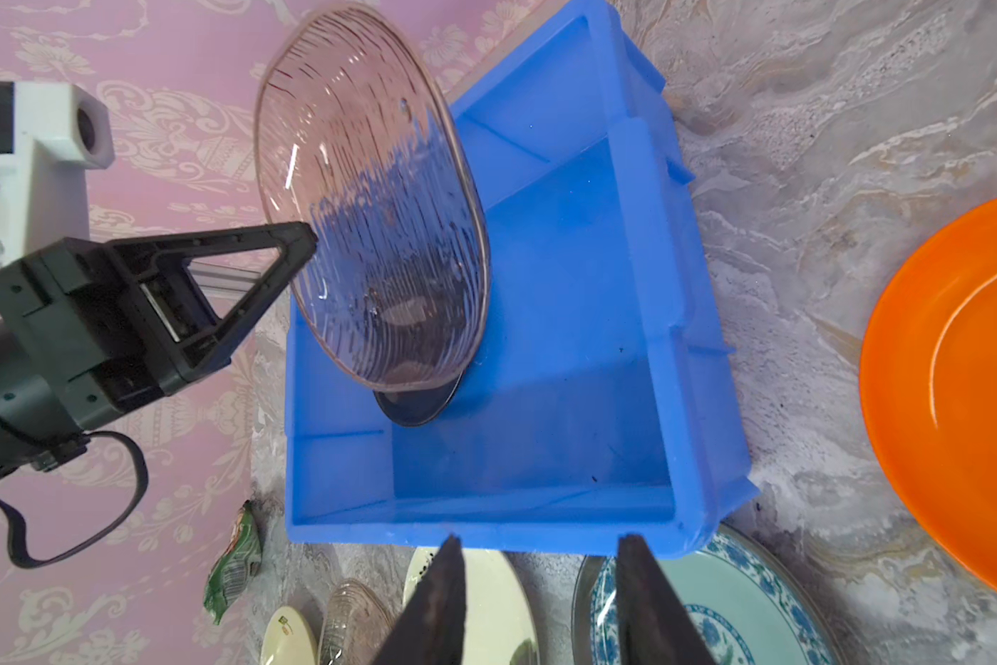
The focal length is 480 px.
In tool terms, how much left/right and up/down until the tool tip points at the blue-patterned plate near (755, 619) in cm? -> right 11.1 and down 15.8
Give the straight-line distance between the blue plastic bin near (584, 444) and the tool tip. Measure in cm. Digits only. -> 22.9
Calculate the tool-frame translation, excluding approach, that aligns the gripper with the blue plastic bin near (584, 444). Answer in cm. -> right 3.4 and down 14.0
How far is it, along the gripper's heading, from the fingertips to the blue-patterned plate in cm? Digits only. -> 8.2
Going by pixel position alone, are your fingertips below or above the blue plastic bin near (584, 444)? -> below
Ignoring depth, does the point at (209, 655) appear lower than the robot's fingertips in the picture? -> yes
